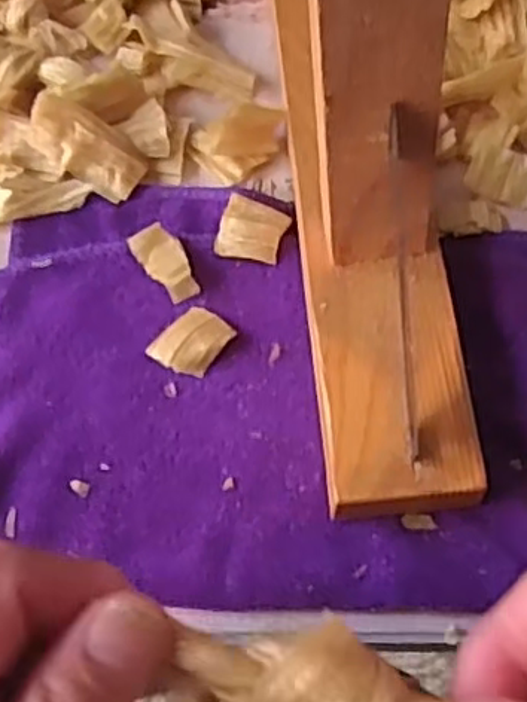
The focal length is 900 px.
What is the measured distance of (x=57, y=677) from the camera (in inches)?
7.19

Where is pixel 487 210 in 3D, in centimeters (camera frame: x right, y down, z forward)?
(8.3, -5.2, 33.0)

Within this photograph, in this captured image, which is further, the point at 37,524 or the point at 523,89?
the point at 523,89

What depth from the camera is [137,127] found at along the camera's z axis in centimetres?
34.6

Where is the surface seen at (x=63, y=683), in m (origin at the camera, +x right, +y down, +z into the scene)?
(-0.040, 0.067, 0.182)

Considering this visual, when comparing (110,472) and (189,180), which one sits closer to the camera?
(110,472)

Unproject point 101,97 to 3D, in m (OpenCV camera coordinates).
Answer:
(-0.062, -0.098, 0.349)

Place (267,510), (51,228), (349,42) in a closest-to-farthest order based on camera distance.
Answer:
(349,42)
(267,510)
(51,228)

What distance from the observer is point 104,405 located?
0.989 feet

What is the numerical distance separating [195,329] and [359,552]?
9.2 centimetres

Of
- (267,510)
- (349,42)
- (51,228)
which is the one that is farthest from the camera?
(51,228)

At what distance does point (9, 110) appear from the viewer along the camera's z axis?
351 mm

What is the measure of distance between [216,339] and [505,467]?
10.3 centimetres

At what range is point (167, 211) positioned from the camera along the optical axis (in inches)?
13.25

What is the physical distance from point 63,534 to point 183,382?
63mm

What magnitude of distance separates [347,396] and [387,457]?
0.023m

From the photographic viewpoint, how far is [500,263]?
31.7 centimetres

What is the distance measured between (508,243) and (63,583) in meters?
0.205

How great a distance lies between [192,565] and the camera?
27.5 centimetres

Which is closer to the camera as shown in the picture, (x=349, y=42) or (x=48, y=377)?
(x=349, y=42)

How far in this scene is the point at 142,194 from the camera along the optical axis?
0.343 metres

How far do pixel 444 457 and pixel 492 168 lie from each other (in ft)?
0.402

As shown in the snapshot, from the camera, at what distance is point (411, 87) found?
23.1 cm
